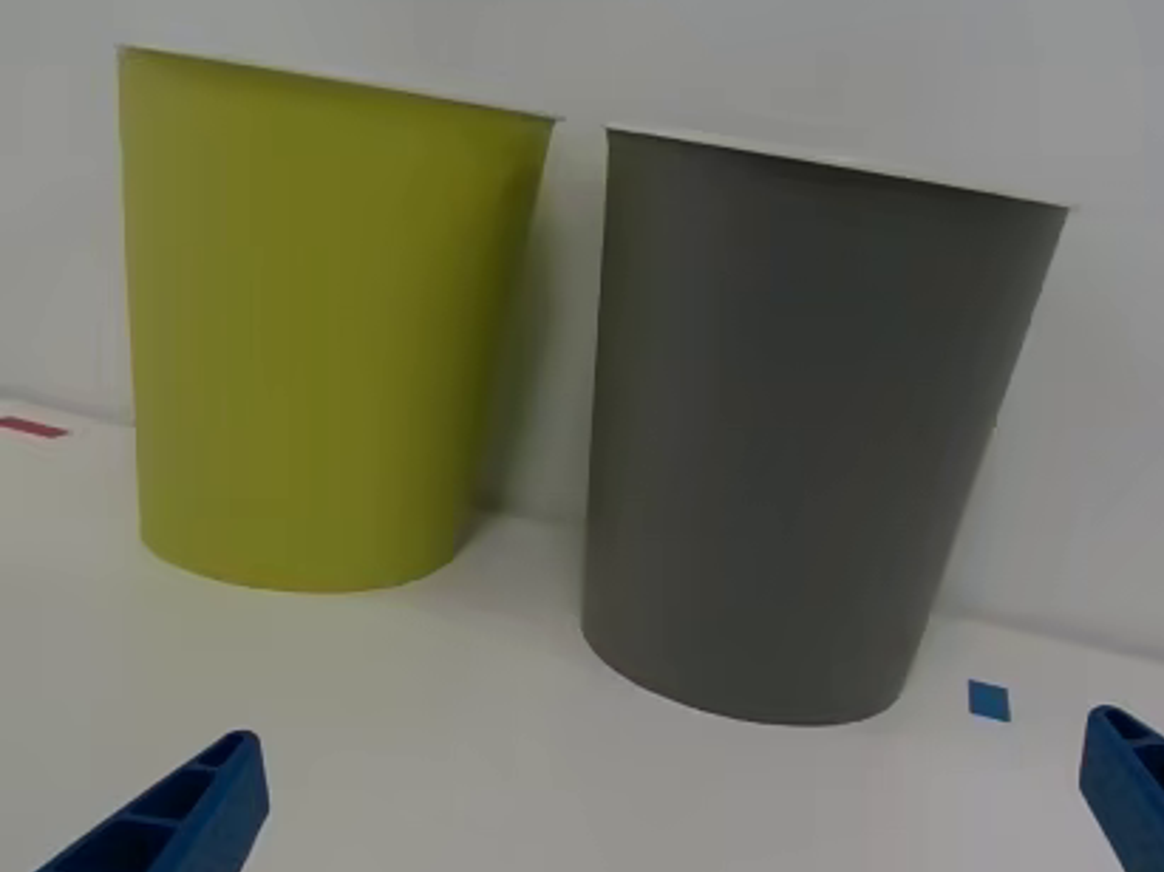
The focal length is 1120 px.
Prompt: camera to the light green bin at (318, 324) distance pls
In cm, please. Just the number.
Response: 46.7

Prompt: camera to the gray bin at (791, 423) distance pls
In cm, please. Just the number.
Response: 42.2

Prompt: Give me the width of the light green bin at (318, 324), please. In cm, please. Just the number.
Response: 16.1

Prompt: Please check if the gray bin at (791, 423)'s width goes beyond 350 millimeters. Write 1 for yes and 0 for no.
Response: 0

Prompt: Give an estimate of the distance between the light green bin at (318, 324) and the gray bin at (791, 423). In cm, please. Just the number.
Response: 20.4

